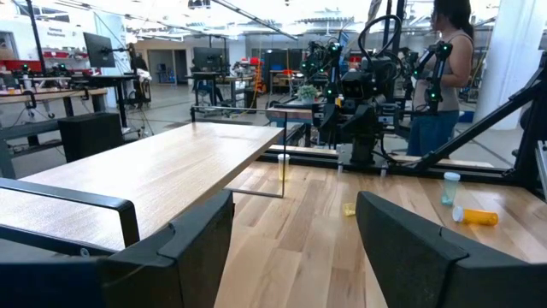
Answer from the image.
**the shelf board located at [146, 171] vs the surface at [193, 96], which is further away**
the surface at [193, 96]

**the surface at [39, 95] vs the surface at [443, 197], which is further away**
the surface at [39, 95]

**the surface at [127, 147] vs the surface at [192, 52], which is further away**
the surface at [192, 52]

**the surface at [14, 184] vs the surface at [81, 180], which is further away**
the surface at [81, 180]

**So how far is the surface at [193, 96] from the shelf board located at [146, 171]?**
roughly 449.4 centimeters

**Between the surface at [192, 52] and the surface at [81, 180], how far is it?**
roughly 464.6 centimeters

